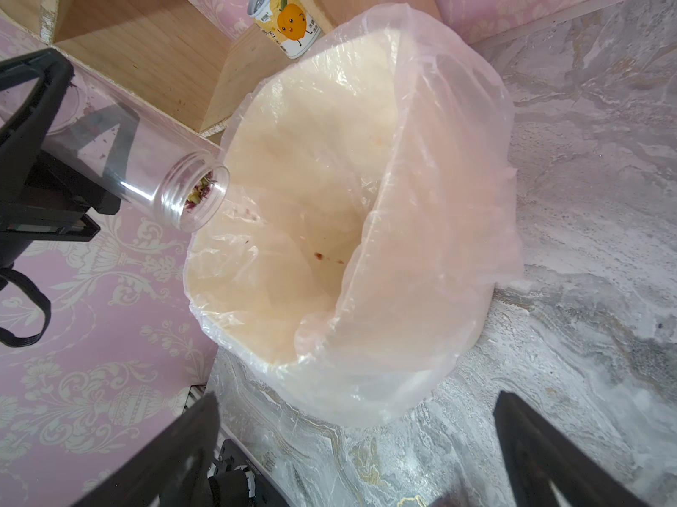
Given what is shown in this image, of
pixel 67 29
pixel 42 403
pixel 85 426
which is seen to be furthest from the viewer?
pixel 85 426

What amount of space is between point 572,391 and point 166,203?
1.232 feet

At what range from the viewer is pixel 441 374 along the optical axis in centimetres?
16.6

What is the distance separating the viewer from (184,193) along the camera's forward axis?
7.40 inches

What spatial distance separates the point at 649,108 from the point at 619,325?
0.708 ft

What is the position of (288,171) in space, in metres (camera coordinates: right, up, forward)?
(-0.054, 0.085, 0.320)

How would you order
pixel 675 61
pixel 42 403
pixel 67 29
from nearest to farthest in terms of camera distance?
pixel 675 61
pixel 67 29
pixel 42 403

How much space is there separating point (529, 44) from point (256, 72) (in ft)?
1.32

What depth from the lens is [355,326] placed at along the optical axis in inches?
5.20

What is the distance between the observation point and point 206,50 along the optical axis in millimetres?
550

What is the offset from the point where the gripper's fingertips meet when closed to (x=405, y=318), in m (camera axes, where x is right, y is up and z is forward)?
(0.028, 0.019, 0.045)

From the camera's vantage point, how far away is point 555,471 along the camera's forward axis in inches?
2.53

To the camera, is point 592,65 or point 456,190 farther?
point 592,65

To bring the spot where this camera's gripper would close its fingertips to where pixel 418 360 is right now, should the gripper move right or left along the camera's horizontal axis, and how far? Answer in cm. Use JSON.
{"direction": "right", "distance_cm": 3.7}

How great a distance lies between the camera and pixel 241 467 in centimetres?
51.6

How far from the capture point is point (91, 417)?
0.61 metres

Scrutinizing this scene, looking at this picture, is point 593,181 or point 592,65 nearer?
point 593,181

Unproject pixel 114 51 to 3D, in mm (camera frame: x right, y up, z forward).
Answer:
(-343, 290, 454)

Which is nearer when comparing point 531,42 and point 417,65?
point 417,65

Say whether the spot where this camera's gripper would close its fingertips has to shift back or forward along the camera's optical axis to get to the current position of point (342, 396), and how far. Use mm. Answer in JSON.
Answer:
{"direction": "forward", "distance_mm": 59}

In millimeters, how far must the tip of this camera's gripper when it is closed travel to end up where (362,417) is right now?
85

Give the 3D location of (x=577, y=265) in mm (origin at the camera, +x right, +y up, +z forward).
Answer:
(252, -11, 284)

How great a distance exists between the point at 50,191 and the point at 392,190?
9.18 inches

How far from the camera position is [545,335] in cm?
28.7

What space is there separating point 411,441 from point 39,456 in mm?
685

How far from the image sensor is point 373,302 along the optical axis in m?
0.13

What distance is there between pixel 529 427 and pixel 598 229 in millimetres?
309
